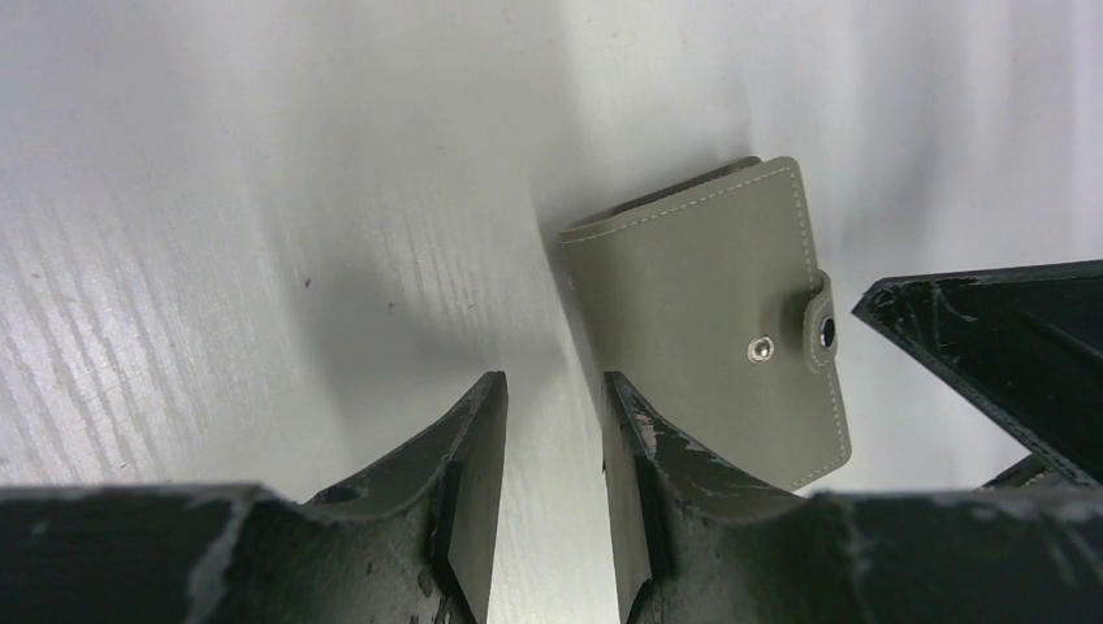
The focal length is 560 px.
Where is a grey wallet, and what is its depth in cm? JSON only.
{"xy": [699, 282], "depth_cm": 15.8}
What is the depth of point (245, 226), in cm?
12.7
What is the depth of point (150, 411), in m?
0.123
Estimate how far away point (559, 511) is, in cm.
17.2
